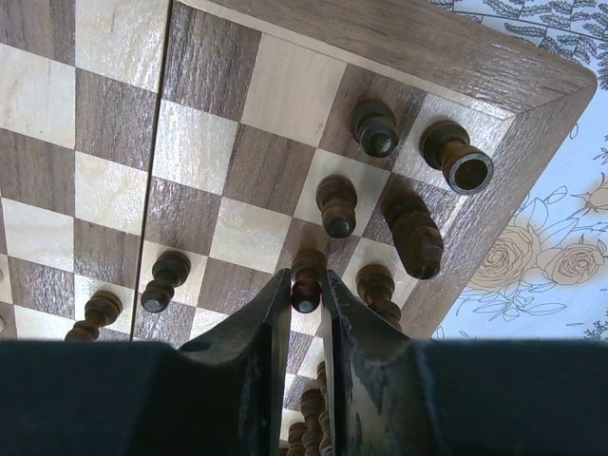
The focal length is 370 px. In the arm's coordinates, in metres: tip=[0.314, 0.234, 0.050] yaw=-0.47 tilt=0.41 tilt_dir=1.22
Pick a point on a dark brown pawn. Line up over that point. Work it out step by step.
Dark brown pawn: pixel (298, 429)
Spot straight below the gripper: (303, 280)
Offset right in the image ≈ -0.007 m
Offset up in the image ≈ -0.121 m
Image right, in the arm's axes = (cos(yaw), sin(yaw)) = (cos(-0.47), sin(-0.47)) = (0.892, -0.453)
Image up, in the arm's axes = (-sin(yaw), cos(yaw)) = (0.453, 0.892)
Move = offset right · image right + offset up · image up = -0.007 · (0.892, -0.453) + (-0.121) · (0.453, 0.892) = (-0.061, -0.105) m
Target = tip + move = (0.314, 0.234) + (-0.061, -0.105) = (0.253, 0.129) m
Distance to move = √((-0.061)² + (-0.105)²) = 0.121 m
Lined up before the move (within 0.02 m)? 0.121 ≥ 0.02, so no
